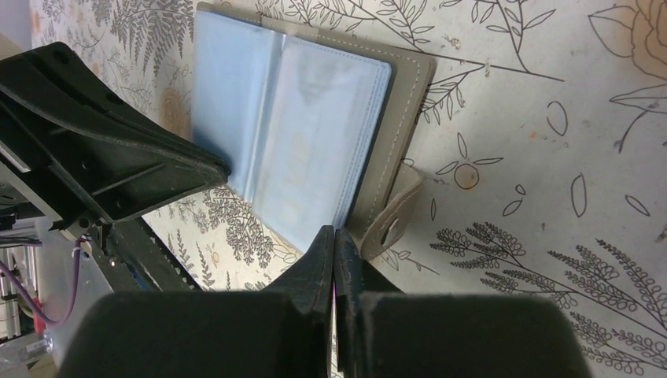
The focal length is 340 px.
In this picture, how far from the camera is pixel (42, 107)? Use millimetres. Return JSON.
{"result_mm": 172}

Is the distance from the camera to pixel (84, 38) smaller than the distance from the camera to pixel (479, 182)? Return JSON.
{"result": false}

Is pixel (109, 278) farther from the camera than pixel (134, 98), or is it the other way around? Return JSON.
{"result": "pixel (109, 278)"}

